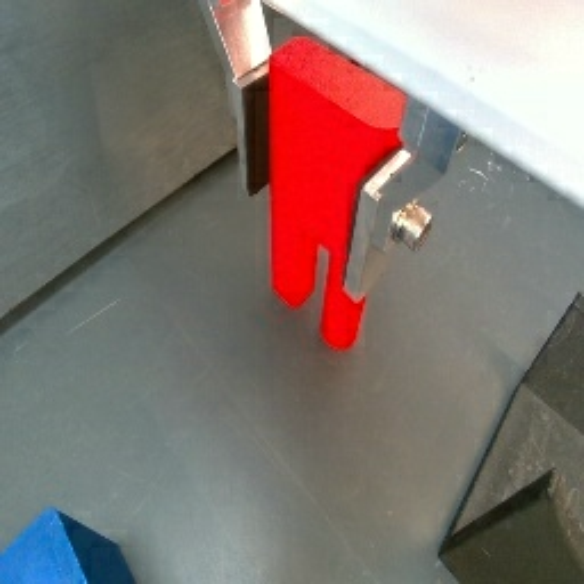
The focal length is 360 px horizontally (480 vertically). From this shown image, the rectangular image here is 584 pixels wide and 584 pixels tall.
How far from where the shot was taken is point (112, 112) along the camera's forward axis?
212mm

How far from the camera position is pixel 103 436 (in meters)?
0.167

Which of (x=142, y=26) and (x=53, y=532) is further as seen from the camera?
(x=142, y=26)

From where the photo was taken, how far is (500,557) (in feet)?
0.368

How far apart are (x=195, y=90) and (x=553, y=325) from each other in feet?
0.795

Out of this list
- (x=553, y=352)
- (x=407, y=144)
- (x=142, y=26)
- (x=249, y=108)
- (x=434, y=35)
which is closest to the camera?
(x=434, y=35)

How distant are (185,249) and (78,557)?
142 mm

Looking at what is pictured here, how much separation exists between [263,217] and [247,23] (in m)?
0.111

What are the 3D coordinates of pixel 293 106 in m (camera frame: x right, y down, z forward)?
(0.003, -0.052, 0.132)

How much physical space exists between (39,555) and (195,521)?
0.062 meters

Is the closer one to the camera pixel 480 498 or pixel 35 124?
pixel 480 498

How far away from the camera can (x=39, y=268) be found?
0.195m

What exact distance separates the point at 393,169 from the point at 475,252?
0.472ft

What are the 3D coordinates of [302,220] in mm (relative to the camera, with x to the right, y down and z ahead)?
(7, -24, 155)

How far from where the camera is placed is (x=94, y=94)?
8.11 inches

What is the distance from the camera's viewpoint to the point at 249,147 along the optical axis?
14.9 cm

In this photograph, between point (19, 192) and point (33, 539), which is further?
point (19, 192)

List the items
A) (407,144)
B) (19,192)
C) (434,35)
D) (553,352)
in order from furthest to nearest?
(19,192) > (553,352) > (407,144) > (434,35)

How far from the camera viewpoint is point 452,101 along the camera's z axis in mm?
67

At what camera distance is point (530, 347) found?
0.624 feet

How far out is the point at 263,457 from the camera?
16.3cm

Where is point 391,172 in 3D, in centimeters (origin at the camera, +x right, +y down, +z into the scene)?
(3.2, -2.7, 10.7)

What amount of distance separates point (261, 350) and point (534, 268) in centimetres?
17.0
